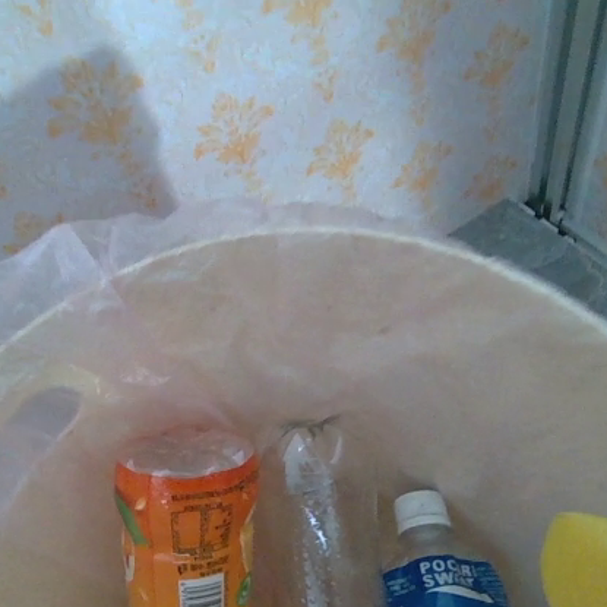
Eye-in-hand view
Question: Can you tell me how I should move the hand, sideways, vertically and forward or back, to get to the white barcode label seen at column 201, row 594? Answer in a sentence.
Answer: I can touch the white barcode label seen at column 201, row 594 with my fingertips by moving 24 millimetres left, 135 millimetres down and 96 millimetres forward.

Question: Left or right: which way must the jaws travel to line up with the blue-labelled bottle seen at column 448, row 601? Answer in a sentence.
Answer: Relative to the end effector, the blue-labelled bottle seen at column 448, row 601 falls on the right.

Question: How far is the blue-labelled bottle seen at column 448, row 601 from me, looking through this camera? Answer in a sentence.
Answer: The photo places the blue-labelled bottle seen at column 448, row 601 at a depth of 278 millimetres.

